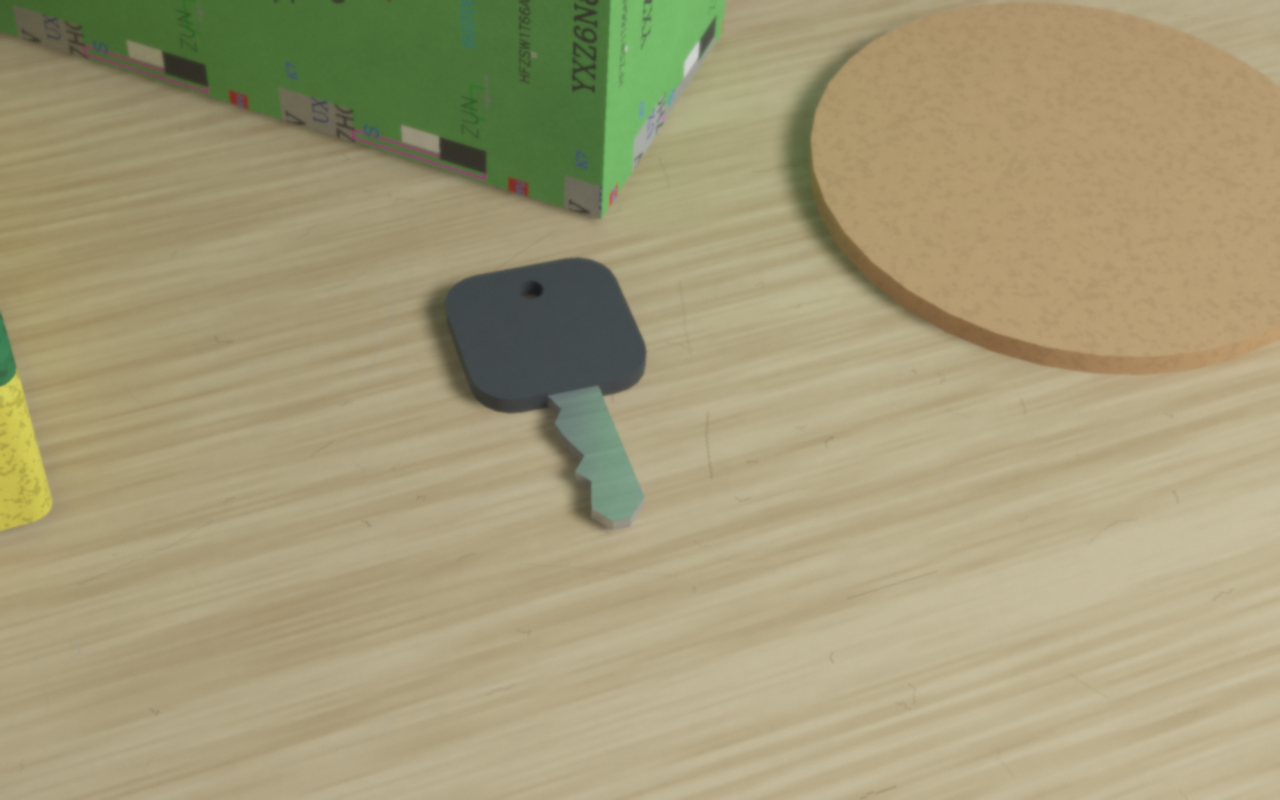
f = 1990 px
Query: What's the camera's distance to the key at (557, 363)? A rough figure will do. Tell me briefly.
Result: Around 29 cm.
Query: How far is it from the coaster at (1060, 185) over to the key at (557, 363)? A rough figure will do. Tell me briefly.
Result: About 9 cm.
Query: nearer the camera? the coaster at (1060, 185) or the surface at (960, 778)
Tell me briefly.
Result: Closer: the surface at (960, 778)
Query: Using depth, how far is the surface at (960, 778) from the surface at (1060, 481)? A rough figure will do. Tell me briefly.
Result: Roughly 5 cm in a straight line.
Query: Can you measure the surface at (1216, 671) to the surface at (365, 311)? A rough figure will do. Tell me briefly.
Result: It's about 13 cm.
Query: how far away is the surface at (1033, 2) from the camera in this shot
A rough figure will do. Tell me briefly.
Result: 36 cm from the camera.
